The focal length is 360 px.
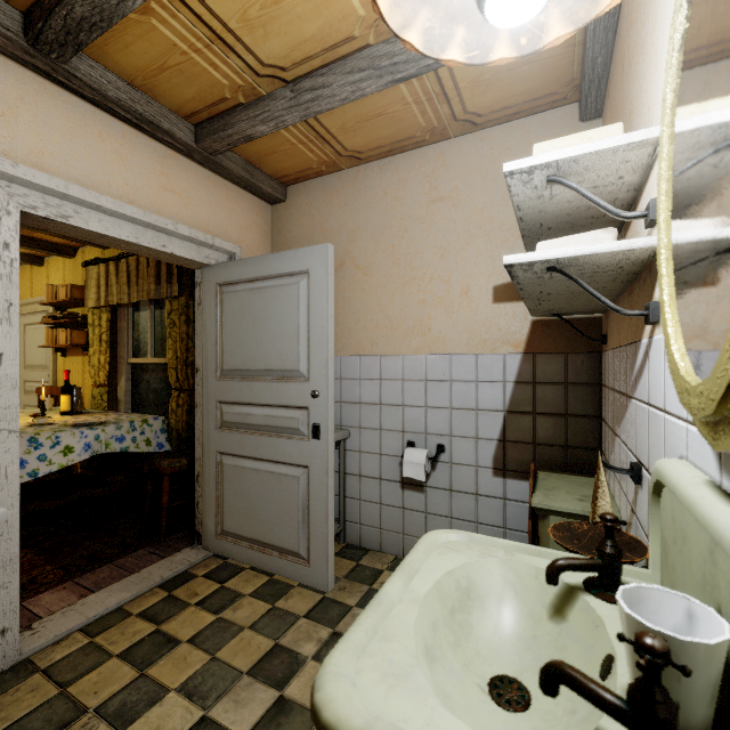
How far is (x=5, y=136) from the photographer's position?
1669 millimetres

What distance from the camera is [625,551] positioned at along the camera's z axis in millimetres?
963

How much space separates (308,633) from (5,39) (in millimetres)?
3093

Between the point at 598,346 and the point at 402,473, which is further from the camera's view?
the point at 402,473

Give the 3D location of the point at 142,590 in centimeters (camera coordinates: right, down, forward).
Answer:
(-135, 137, 221)

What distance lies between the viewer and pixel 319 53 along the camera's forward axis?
1795mm

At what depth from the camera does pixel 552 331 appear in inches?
86.2

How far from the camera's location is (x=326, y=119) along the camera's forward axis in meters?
2.28

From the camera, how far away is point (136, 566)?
253cm

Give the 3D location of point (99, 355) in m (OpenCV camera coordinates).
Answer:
(-3.05, -0.11, 4.19)

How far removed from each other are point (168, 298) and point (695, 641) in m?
4.06

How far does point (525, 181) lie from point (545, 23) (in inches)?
13.6

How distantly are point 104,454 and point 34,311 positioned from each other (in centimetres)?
282

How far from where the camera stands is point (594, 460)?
209 cm

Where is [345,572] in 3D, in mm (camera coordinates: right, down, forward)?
(-134, 1392, 2455)

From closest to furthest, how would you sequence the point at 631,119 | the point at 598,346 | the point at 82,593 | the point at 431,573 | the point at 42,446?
the point at 431,573
the point at 631,119
the point at 598,346
the point at 82,593
the point at 42,446

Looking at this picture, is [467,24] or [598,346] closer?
[467,24]

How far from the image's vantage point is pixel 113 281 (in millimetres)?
3994

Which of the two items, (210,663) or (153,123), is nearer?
(210,663)

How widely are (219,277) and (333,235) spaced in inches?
37.0

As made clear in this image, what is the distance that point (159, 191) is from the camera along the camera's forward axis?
2.31 metres

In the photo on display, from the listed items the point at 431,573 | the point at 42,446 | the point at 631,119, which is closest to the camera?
the point at 431,573

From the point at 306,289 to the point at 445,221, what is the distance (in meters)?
1.07
